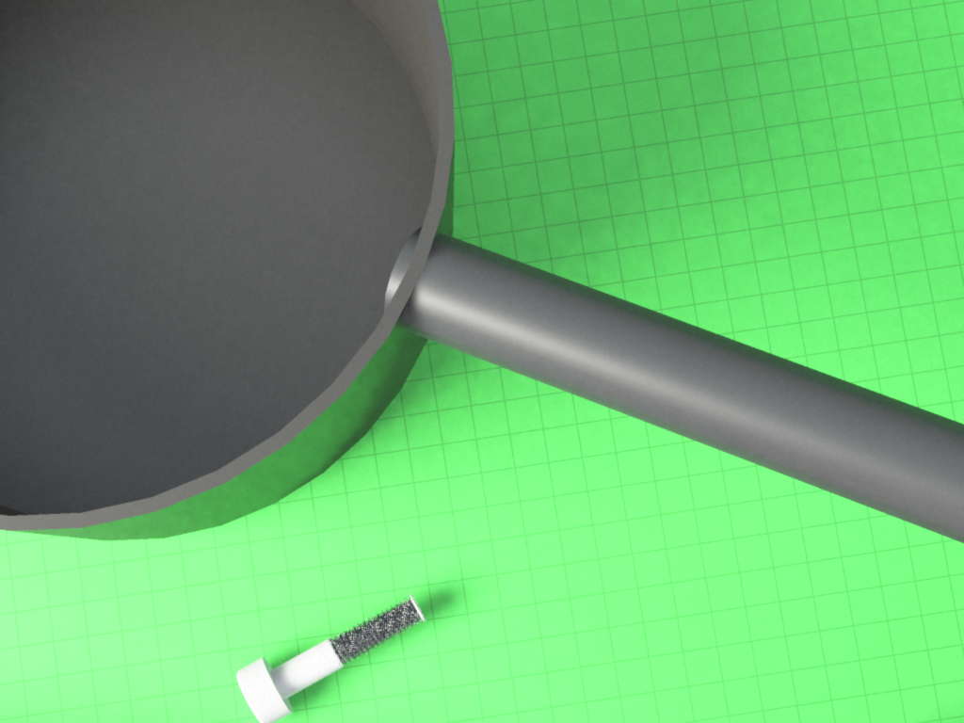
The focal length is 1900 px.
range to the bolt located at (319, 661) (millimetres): 457
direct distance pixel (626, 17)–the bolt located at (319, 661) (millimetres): 181
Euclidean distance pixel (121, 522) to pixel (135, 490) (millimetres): 83
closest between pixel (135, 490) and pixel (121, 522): pixel (121, 522)
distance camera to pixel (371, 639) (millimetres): 459
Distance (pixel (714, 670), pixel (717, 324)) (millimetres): 86
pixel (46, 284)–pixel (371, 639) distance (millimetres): 121
